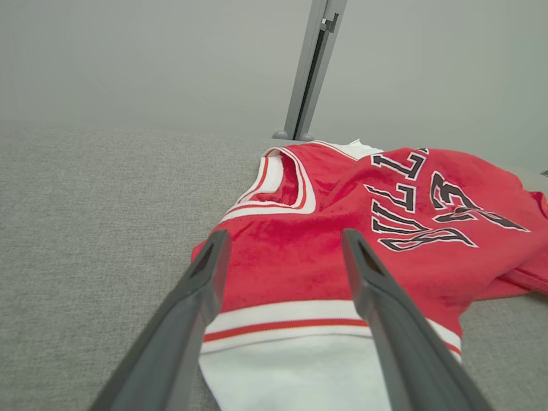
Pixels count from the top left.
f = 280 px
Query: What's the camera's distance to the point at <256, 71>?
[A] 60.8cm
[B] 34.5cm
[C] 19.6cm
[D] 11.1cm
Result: A
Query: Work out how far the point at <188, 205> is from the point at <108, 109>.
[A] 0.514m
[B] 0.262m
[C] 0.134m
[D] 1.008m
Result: A
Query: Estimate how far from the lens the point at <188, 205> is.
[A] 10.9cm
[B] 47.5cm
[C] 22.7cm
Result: C
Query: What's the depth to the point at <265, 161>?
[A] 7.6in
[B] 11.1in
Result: B
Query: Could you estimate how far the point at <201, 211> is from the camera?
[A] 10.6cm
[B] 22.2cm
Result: B
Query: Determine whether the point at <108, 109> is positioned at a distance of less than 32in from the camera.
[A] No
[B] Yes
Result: B
